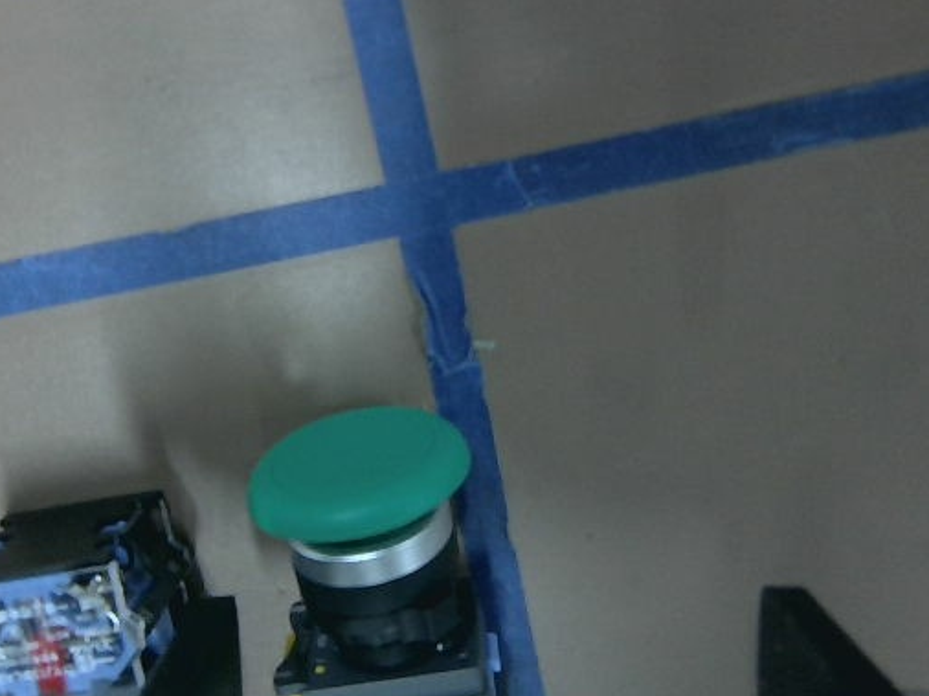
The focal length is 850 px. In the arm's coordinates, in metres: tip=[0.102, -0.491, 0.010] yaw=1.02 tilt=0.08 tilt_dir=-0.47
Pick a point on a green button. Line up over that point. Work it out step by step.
Green button: pixel (353, 476)
Spot straight below the gripper: (491, 611)
Gap right in the picture ~ -0.024 m
Gap up in the picture ~ 0.031 m
Picture right, in the arm's axes = (cos(yaw), sin(yaw)) = (cos(1.02), sin(1.02)) = (0.523, 0.852)
Picture up, in the arm's axes = (-sin(yaw), cos(yaw)) = (-0.852, 0.523)
Move = gap right * picture right + gap up * picture up = -0.024 * (0.523, 0.852) + 0.031 * (-0.852, 0.523) = (-0.039, -0.004) m
New position = tip + move = (0.102, -0.491) + (-0.039, -0.004) = (0.063, -0.495) m
Distance to move = sqrt((-0.039)**2 + (-0.004)**2) = 0.039 m
Lined up before the move (within 0.02 m)? 0.039 >= 0.02, so no
